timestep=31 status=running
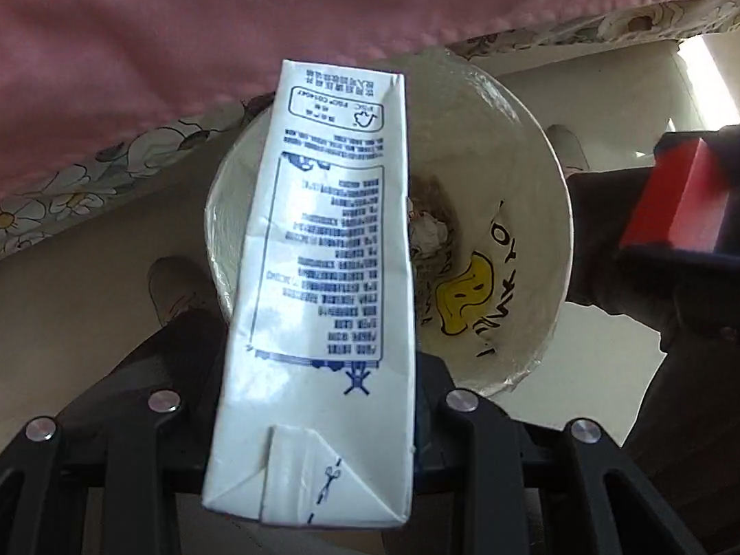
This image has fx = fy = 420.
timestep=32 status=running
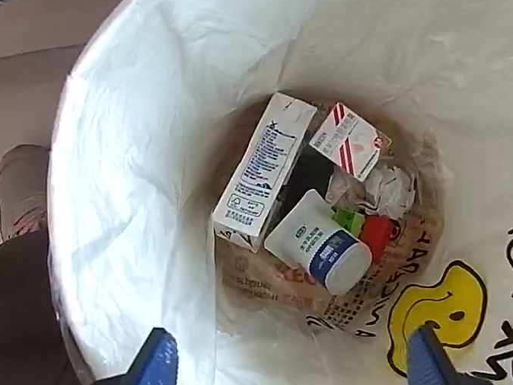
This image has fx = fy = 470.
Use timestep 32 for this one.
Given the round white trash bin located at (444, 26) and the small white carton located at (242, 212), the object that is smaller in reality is the small white carton.
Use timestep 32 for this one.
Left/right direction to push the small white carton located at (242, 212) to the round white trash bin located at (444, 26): right.
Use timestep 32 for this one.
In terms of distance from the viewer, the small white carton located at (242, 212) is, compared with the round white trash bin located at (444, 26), farther.
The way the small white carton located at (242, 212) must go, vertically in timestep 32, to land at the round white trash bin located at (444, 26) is up.
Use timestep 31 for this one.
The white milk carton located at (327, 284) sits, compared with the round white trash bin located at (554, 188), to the left in the photo.
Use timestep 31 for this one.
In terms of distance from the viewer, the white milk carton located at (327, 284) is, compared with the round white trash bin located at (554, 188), closer.
